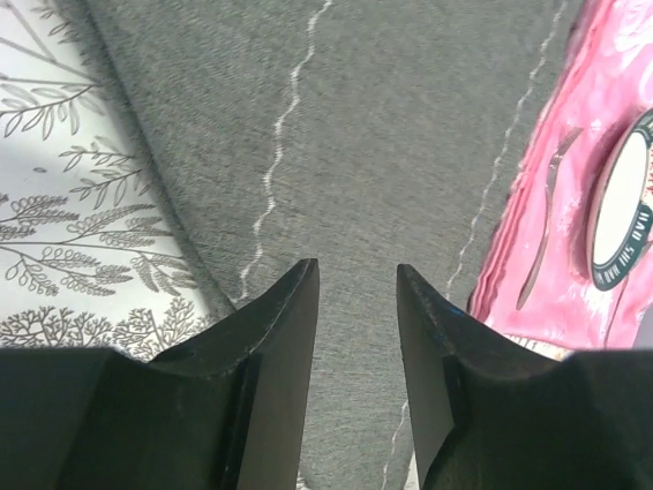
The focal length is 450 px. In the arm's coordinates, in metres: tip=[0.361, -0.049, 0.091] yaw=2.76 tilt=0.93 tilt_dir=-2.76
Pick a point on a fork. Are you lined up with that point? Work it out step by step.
Fork: pixel (572, 135)
Where the gripper would land, going straight down: (249, 226)
Offset right in the picture ≈ 0.289 m
Offset up in the picture ≈ 0.020 m
Picture right, in the arm's axes = (cos(yaw), sin(yaw)) = (cos(2.76), sin(2.76)) = (-0.928, 0.372)
Picture up, in the arm's axes = (-sin(yaw), cos(yaw)) = (-0.372, -0.928)
Move = offset right × picture right + offset up × picture up = 0.289 × (-0.928, 0.372) + 0.020 × (-0.372, -0.928) = (-0.276, 0.089) m
Target = tip + move = (0.361, -0.049) + (-0.276, 0.089) = (0.085, 0.040) m
Length of the move = √((-0.276)² + 0.089²) = 0.290 m
Lined up (within 0.02 m)? 0.290 ≥ 0.02, so no
